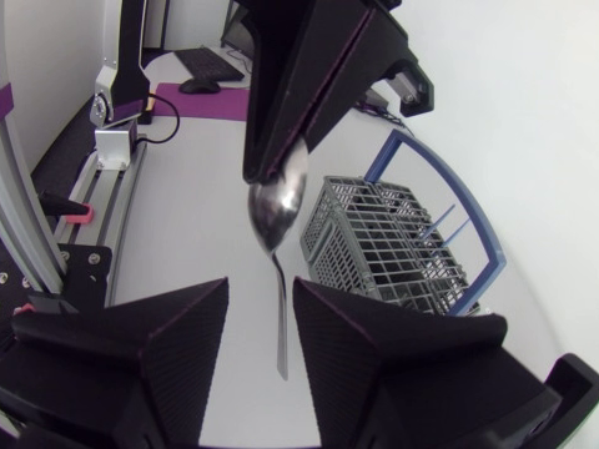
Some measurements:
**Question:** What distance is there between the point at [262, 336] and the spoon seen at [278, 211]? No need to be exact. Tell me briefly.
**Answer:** The estimated distance from the spoon seen at [278, 211] to the point at [262, 336] is 26 cm.

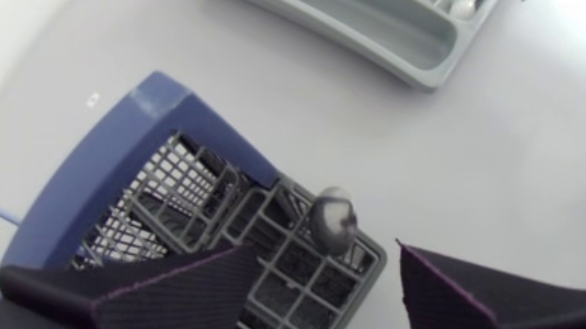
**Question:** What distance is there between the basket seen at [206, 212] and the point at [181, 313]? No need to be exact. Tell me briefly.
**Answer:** The estimated distance from the point at [181, 313] to the basket seen at [206, 212] is 10 cm.

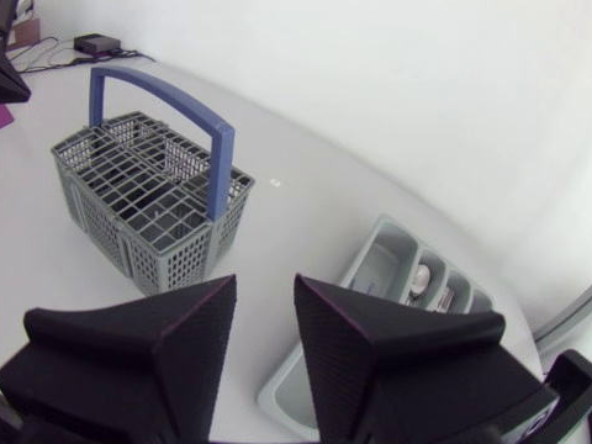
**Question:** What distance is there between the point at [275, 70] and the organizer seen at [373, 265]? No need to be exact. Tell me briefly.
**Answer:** The estimated distance from the organizer seen at [373, 265] to the point at [275, 70] is 56 cm.

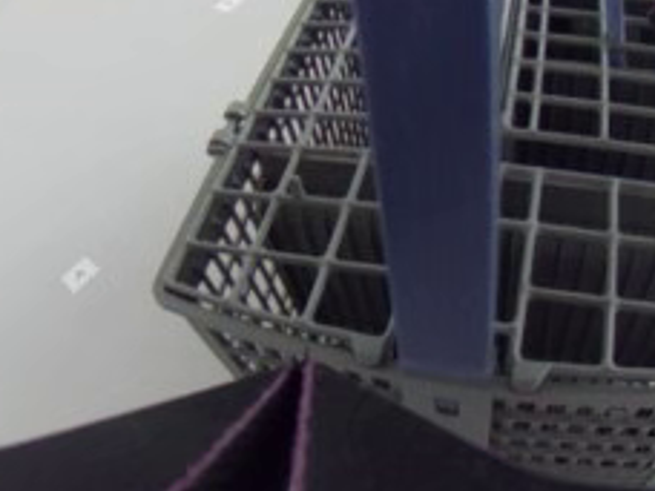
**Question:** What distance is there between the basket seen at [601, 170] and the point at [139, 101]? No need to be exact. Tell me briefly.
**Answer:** The estimated distance from the point at [139, 101] to the basket seen at [601, 170] is 32 cm.

